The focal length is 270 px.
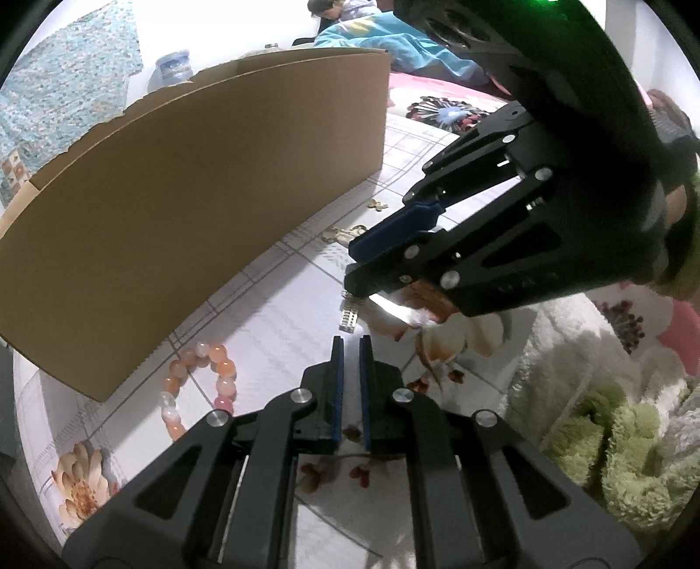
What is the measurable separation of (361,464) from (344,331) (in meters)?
0.068

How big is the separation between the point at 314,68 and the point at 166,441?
21.2 centimetres

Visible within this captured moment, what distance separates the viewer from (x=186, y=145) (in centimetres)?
8.7

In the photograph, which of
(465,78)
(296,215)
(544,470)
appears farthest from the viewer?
(465,78)

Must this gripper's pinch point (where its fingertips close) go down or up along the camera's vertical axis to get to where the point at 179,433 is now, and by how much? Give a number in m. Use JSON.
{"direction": "down", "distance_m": 0.042}

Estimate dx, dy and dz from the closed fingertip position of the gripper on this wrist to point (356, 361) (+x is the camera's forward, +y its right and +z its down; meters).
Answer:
(-0.003, 0.002, 0.005)

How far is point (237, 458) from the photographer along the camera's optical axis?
0.062m

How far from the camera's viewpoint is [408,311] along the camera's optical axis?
14.4cm

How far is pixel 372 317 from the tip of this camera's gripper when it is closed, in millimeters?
22

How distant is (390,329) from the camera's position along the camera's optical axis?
0.452ft

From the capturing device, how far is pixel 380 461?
0.317 ft

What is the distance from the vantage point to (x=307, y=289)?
15.3cm

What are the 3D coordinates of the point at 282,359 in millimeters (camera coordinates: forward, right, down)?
(127, -35, 40)

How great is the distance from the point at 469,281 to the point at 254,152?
0.116 meters

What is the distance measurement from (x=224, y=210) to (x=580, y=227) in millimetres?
147

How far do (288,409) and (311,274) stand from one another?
0.096 metres

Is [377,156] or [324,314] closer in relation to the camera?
[324,314]

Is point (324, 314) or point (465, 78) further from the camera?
point (465, 78)

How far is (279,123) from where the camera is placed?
0.120 meters

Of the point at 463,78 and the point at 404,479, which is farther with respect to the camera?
the point at 463,78

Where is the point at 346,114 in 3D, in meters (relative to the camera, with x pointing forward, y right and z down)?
(0.156, -0.004, -0.110)

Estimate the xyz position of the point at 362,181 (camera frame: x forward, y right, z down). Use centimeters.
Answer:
(22.3, 0.8, -8.4)

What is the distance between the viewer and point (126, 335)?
0.337ft

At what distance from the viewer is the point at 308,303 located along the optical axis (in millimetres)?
148

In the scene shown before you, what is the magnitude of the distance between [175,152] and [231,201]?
0.145 ft

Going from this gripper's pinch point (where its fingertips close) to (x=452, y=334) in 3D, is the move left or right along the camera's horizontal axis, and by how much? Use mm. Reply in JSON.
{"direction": "right", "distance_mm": 53}

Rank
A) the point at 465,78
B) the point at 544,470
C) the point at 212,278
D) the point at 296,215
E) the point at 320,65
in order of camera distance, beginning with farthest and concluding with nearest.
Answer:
the point at 465,78 > the point at 296,215 > the point at 212,278 > the point at 320,65 > the point at 544,470
